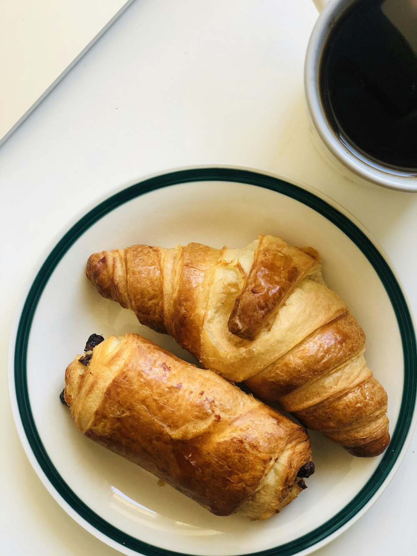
Guess how far the croissant near [257, 328] is from the lens. No need to be exact. Spell it out. -> three hundred thirty-five millimetres
Guess how far the point at [208, 338] is from the lens. No need to be exact. Spell it out. -> three hundred forty-four millimetres
Guess how far the point at [200, 407] is from the lens. No need to be exact. Spell it out. -> three hundred thirty-three millimetres
Guess how far the point at [368, 391] is from the lens. No need to be exact. Spell it out. -> three hundred forty-seven millimetres
Guess how far the point at [73, 469] is from the lens. No need to be exact. Spell it out. -> three hundred sixty-four millimetres
The croissant near [257, 328] from the point at [368, 391], distance? No need to be exact. Spell it out. -> sixty-two millimetres
